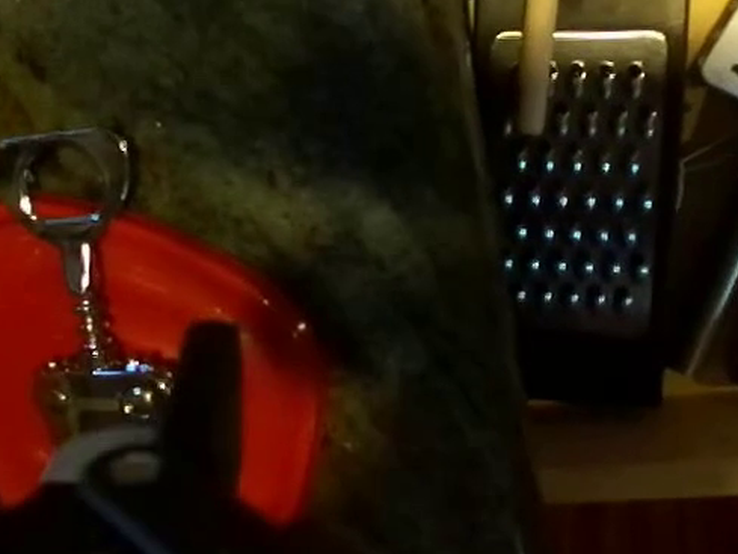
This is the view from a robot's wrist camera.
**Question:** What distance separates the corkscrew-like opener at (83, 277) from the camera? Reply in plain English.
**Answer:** The corkscrew-like opener at (83, 277) sits 37.4 cm from the camera.

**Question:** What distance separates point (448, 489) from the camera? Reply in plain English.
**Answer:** Point (448, 489) sits 39.3 cm from the camera.

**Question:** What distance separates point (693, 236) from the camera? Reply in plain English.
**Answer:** Point (693, 236) sits 49.1 cm from the camera.

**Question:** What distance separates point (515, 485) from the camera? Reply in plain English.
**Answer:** Point (515, 485) sits 39.1 cm from the camera.

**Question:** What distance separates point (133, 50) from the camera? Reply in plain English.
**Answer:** Point (133, 50) sits 36.4 cm from the camera.

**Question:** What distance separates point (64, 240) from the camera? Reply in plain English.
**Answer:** Point (64, 240) sits 37.3 cm from the camera.

